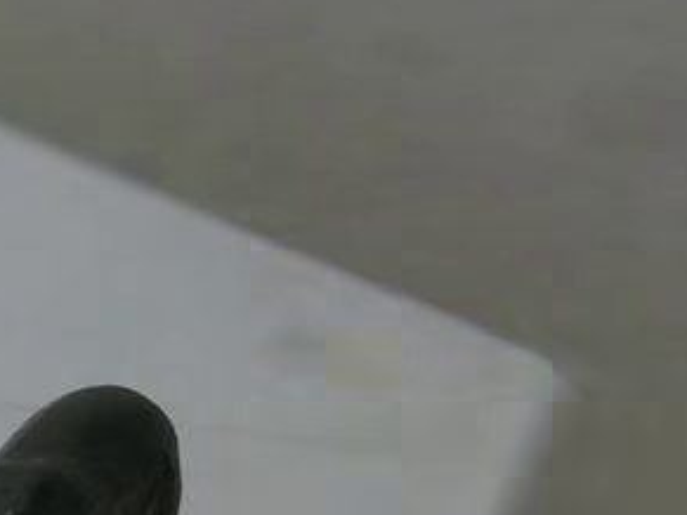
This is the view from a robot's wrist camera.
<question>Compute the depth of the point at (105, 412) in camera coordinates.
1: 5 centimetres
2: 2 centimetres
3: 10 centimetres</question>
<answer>3</answer>
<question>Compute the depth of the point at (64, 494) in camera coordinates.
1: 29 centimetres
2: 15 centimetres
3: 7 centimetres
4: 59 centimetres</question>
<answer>3</answer>
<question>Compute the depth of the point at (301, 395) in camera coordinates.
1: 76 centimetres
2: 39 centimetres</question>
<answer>2</answer>
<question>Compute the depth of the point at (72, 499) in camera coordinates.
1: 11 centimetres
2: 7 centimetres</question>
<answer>2</answer>
